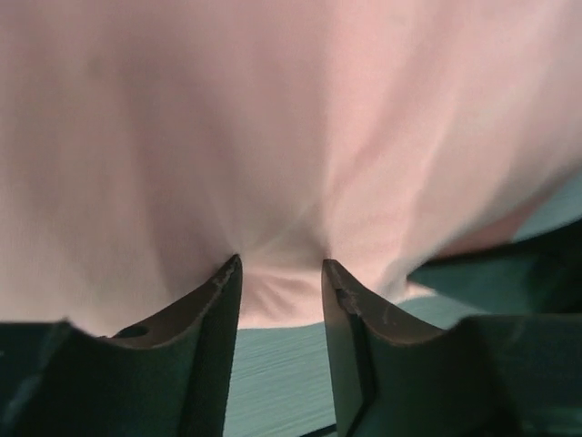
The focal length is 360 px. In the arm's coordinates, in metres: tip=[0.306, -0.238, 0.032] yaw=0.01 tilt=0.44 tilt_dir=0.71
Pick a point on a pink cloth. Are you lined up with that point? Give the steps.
Pink cloth: at (180, 134)
Spot straight below the gripper: (271, 240)
Gap right in the image ≈ -0.031 m
Gap up in the image ≈ 0.054 m
Image right, in the arm's axes = (cos(yaw), sin(yaw)) = (cos(0.01), sin(0.01)) = (1.000, 0.010)
Image up, in the arm's axes = (-sin(yaw), cos(yaw)) = (-0.010, 1.000)
Move = gap right × image right + gap up × image up = -0.031 × (1.000, 0.010) + 0.054 × (-0.010, 1.000) = (-0.032, 0.054) m
New position = tip + move = (0.306, -0.238) + (-0.032, 0.054) = (0.274, -0.184) m
Length of the move = √((-0.032)² + 0.054²) = 0.063 m
Lined up (within 0.02 m)? 0.063 ≥ 0.02, so no
